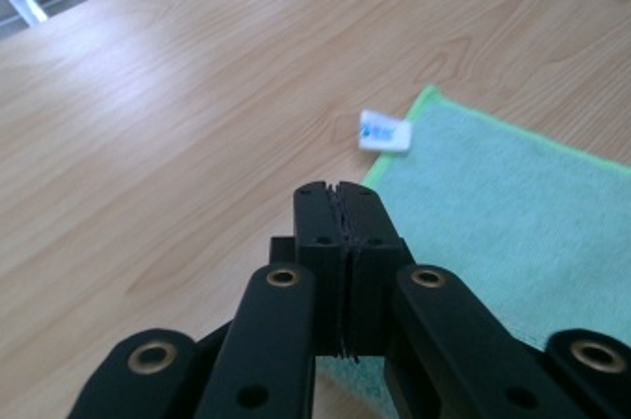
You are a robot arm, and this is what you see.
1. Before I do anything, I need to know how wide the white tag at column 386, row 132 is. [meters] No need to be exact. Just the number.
0.03
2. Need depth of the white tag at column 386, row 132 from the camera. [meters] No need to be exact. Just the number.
0.22
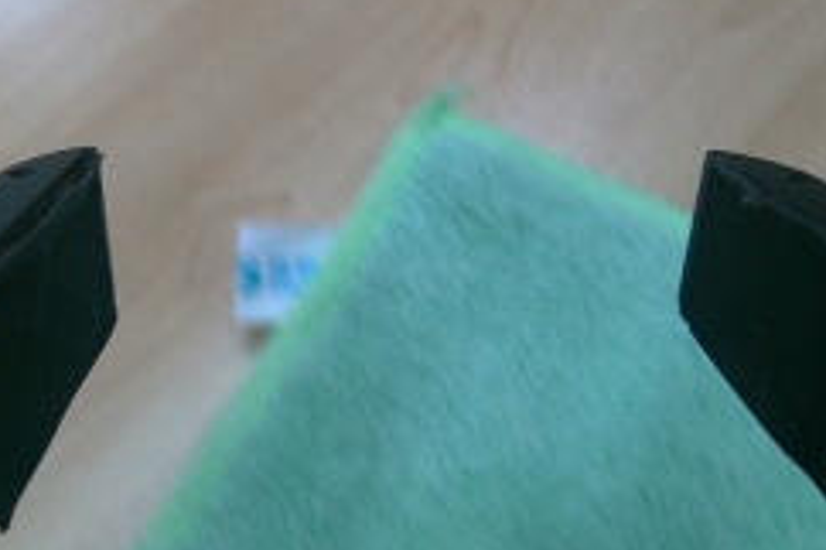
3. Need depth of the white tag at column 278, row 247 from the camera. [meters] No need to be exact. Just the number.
0.17
